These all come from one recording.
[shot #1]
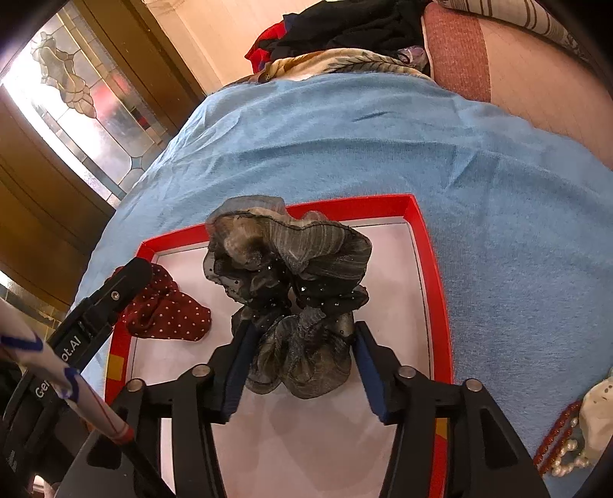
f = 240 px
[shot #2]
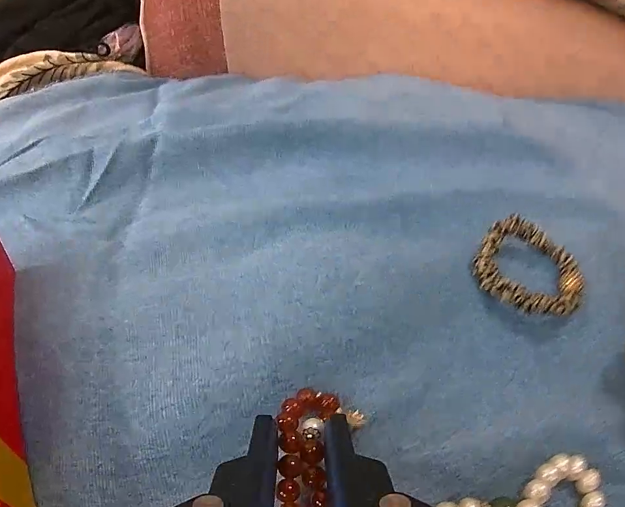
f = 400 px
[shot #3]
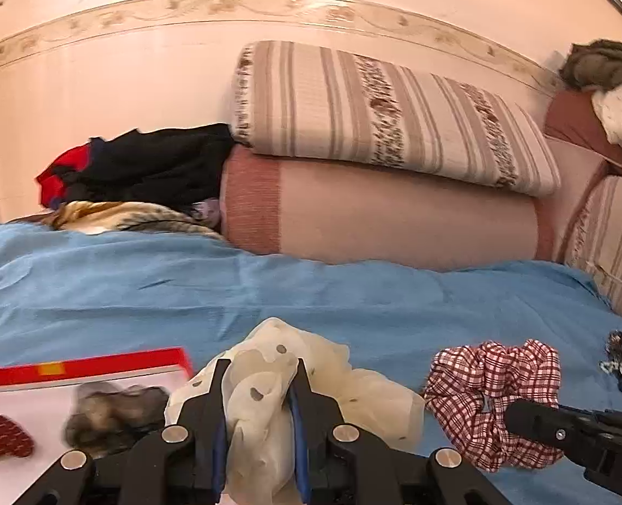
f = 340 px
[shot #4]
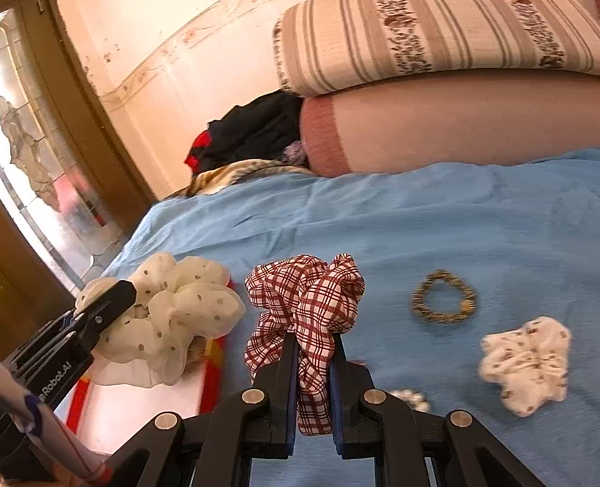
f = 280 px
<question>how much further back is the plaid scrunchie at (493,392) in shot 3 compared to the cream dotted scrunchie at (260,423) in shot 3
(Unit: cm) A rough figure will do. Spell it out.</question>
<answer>Seven centimetres.</answer>
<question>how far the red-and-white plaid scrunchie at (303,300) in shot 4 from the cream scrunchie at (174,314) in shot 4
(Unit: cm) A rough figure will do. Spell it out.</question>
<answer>Ten centimetres.</answer>
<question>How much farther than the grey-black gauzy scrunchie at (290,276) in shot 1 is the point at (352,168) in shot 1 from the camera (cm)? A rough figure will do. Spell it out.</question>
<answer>Ten centimetres.</answer>
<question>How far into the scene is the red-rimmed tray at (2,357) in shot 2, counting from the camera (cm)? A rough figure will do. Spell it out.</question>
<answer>Twelve centimetres.</answer>
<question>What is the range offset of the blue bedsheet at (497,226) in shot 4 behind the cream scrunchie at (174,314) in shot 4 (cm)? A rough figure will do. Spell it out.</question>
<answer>Twelve centimetres.</answer>
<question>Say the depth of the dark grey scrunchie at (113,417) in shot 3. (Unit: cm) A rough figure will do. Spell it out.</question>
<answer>Sixteen centimetres.</answer>
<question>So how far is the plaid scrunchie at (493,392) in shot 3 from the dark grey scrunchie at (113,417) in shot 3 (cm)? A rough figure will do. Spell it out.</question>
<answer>Twenty-two centimetres.</answer>
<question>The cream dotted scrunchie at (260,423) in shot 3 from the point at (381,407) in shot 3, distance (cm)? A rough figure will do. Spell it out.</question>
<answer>Six centimetres.</answer>
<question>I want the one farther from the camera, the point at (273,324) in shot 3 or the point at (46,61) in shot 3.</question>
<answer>The point at (46,61) in shot 3.</answer>
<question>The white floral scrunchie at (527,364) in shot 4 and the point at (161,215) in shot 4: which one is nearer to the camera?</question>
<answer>The white floral scrunchie at (527,364) in shot 4.</answer>
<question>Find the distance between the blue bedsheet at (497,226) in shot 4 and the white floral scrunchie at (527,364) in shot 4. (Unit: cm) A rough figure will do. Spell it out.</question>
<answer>Twenty-one centimetres.</answer>
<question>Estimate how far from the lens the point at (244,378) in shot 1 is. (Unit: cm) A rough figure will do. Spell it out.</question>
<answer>Nine centimetres.</answer>
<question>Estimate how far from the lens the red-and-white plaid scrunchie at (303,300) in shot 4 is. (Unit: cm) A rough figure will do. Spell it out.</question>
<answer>Ten centimetres.</answer>
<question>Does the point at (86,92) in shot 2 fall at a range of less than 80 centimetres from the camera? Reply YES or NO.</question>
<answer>YES.</answer>
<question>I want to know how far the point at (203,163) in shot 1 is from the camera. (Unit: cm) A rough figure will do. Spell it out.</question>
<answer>Thirty-one centimetres.</answer>
